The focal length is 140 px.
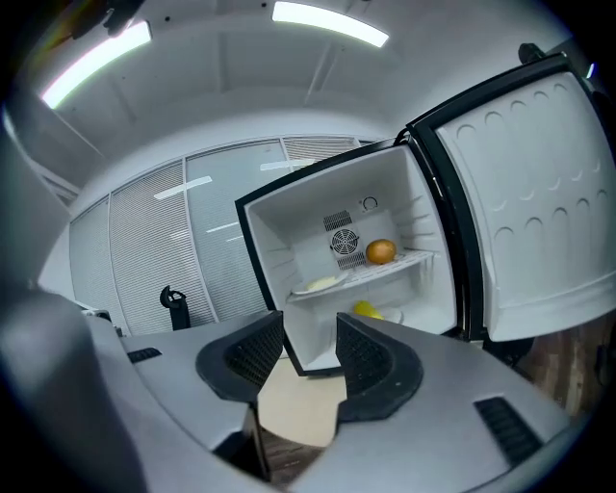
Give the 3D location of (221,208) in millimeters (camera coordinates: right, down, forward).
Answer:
(-796, -322, 1186)

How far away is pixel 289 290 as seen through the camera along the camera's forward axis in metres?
0.355

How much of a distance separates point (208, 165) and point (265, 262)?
1534mm

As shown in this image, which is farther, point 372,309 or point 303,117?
point 303,117

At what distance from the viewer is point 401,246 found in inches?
16.20

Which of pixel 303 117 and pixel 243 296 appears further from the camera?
pixel 303 117

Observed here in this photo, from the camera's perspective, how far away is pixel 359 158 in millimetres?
250

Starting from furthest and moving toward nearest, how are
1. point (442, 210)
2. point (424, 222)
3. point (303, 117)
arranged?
point (303, 117), point (424, 222), point (442, 210)

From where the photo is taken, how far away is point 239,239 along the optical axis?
119.5 centimetres

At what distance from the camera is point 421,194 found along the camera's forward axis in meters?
0.242

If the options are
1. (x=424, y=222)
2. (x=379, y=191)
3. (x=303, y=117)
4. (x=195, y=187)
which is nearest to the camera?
(x=424, y=222)

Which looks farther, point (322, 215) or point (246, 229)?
point (322, 215)

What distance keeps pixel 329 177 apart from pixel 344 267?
11.30 inches

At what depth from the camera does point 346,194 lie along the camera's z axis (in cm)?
42.4

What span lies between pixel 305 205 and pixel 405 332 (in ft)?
1.235

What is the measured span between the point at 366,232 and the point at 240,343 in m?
0.452

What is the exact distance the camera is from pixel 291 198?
0.330 metres

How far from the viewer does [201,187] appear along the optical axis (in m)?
1.152

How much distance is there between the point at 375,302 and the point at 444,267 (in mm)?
257

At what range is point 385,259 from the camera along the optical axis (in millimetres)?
326

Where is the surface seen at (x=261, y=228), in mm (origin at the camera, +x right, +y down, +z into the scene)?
(-113, -36, 331)

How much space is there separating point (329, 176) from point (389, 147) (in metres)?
0.137

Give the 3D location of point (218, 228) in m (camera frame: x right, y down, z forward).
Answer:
(-0.807, -0.134, 1.156)
